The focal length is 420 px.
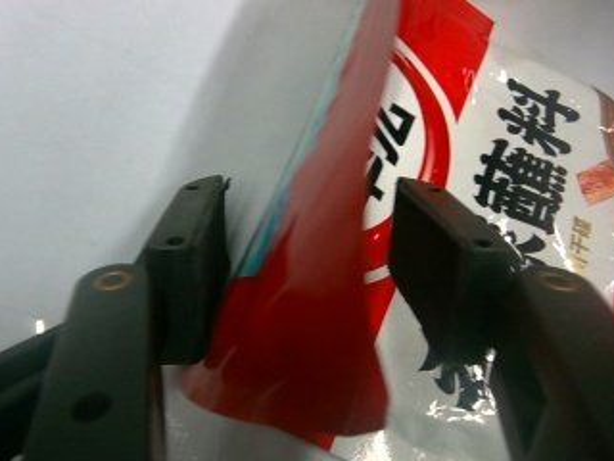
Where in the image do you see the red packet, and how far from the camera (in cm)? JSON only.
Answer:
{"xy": [307, 337], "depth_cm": 7.9}

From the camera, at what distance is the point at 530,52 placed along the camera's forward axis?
155mm

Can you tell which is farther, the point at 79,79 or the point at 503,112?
the point at 503,112

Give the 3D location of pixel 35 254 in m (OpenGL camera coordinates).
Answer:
(-0.063, -0.006, -0.092)

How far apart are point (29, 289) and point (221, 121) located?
0.064 m

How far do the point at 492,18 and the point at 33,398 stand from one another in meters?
0.184

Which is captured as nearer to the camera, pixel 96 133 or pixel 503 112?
pixel 96 133

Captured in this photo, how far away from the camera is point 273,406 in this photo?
8.2cm

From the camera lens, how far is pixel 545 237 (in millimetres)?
128

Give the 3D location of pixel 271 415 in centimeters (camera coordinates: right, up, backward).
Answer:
(-0.7, -3.7, -8.3)

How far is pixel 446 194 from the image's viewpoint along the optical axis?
0.094m

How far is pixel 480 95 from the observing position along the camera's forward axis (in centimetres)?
14.0

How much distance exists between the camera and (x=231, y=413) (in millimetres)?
82

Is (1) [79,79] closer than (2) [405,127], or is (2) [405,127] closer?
(1) [79,79]

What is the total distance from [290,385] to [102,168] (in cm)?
7.0

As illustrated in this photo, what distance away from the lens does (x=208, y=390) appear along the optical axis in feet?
0.266

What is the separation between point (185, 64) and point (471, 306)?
0.318 ft

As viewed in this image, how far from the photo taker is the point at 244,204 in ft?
0.365
